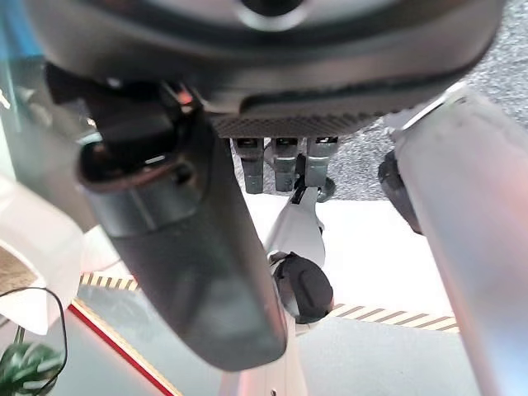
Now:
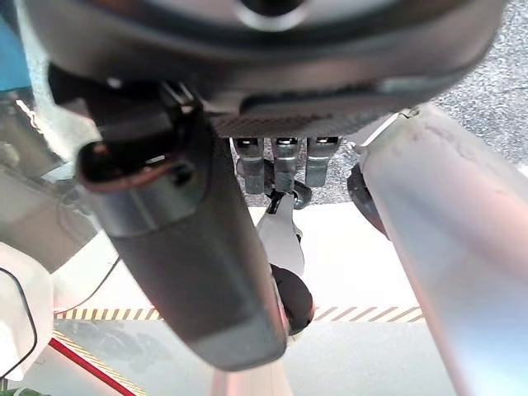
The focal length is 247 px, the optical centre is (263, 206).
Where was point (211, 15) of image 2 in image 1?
on the gripper
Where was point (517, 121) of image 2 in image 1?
out of view
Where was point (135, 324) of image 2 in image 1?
hidden
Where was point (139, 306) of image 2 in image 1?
hidden
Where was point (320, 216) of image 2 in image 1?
[340, 212]
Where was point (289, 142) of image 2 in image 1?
on the gripper
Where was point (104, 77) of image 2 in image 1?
on the gripper
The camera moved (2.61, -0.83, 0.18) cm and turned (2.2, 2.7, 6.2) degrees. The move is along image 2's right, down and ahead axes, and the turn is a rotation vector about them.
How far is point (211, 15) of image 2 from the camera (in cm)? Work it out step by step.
Match in image 1: it moves with the camera, so can't triangulate
Depth ≈ 4.1 cm
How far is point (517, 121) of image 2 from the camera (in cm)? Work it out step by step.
Match in image 1: out of view, so can't triangulate
Depth ≈ 62.0 cm
